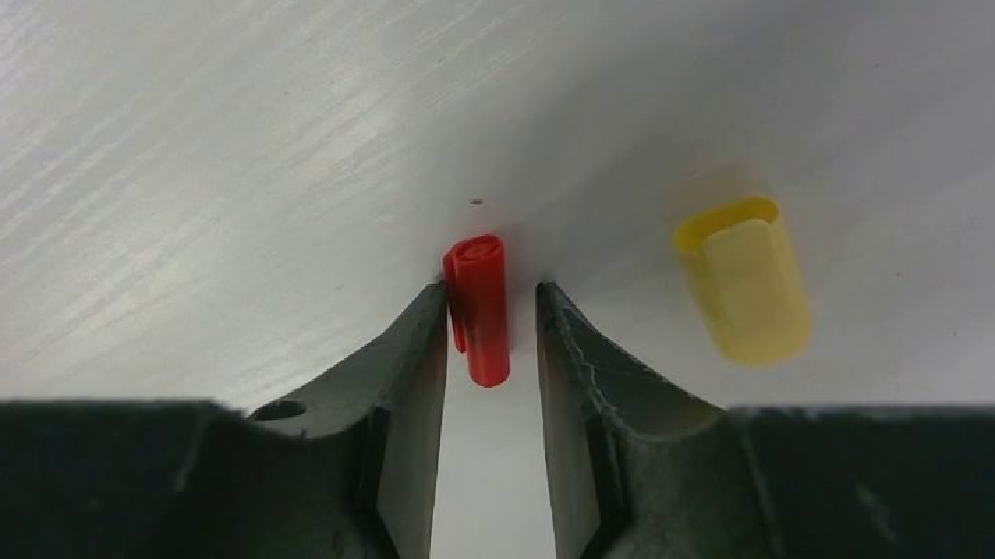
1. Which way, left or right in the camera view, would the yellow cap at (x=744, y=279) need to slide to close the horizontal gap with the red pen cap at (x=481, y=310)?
Left
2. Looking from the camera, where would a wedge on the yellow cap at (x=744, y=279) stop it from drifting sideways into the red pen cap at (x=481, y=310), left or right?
Left
